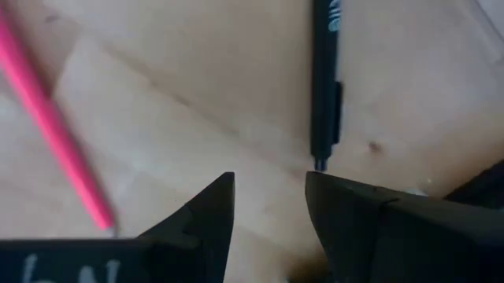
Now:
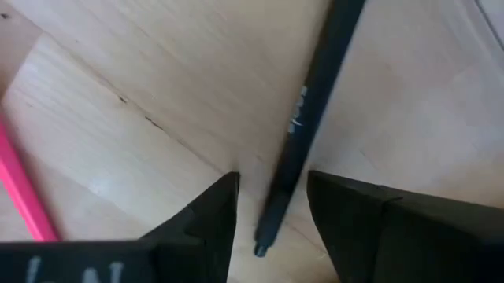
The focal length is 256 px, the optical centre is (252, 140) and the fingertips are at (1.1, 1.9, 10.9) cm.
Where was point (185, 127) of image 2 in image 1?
[209, 103]
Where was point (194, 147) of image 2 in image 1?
[219, 120]
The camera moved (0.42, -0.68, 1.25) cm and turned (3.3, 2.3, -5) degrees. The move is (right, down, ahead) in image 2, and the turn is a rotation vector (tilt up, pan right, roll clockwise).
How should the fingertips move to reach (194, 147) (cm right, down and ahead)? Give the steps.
Match in image 1: (219, 120)
Lens distortion: small
Without the rotation = (219, 120) rotated by (-3.3, -2.3, 5) degrees = (210, 131)
Shift in x = 210 - 194 = 16 px
Pixels from centre = 210 - 252 = -42 px
Depth = (focal length × move right - pixels from centre × move ahead) / shift = (256 × 0.42 - (-42) × 1.25) / 16 = (107.52 - (-52.5)) / 16 = 160.02 / 16 = 10.0 cm
Right of the camera = (x - centre x) × depth / focal length = (194 - 252) × 10.0 / 256 = -2.3 cm
Down from the camera = (y - centre y) × depth / focal length = (147 - 140) × 10.0 / 256 = 0.3 cm
From the fingertips = (right, down, depth) - fingertips = (-2.3, 0.3, 10.0) - (1.1, 1.9, 10.9) = (-3.4, -1.6, -0.9) cm
Would the fingertips close on that exact spot? maybe
